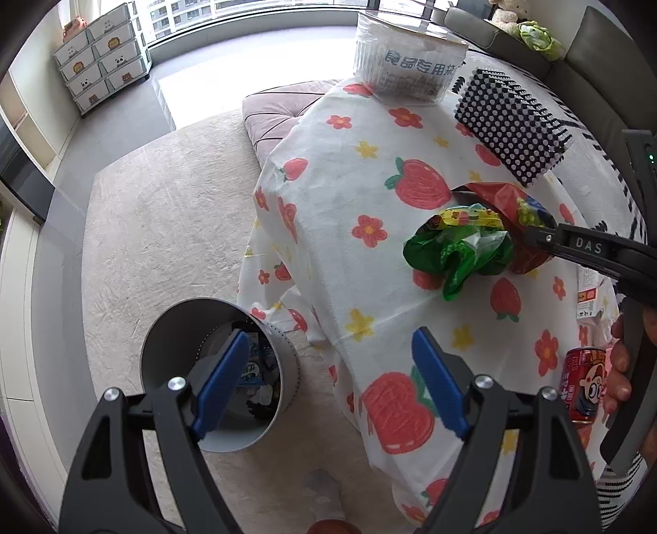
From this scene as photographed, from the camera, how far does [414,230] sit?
0.247 m

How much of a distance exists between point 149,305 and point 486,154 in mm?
846

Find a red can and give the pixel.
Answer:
(583, 386)

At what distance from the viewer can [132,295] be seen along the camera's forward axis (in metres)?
0.573

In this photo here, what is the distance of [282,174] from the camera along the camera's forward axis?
276mm

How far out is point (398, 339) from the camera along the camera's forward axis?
0.674 ft

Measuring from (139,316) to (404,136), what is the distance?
75.7 cm

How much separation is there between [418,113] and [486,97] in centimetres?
12.0

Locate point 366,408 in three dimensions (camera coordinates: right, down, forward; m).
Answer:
(0.030, 0.118, 0.185)

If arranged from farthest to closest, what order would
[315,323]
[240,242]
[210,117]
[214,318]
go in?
[210,117] > [240,242] > [315,323] > [214,318]

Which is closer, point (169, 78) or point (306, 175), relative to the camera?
point (306, 175)

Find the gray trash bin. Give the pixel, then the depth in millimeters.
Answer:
(188, 328), 386 millimeters

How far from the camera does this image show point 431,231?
0.663 ft

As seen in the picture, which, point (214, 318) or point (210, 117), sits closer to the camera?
point (214, 318)

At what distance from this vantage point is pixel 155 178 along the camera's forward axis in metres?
0.728

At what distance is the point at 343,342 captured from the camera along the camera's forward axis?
20.3 cm

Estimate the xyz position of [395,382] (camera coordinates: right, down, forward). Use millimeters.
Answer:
(55, 97, 191)

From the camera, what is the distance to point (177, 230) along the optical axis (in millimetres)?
658

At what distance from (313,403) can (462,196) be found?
1.703ft
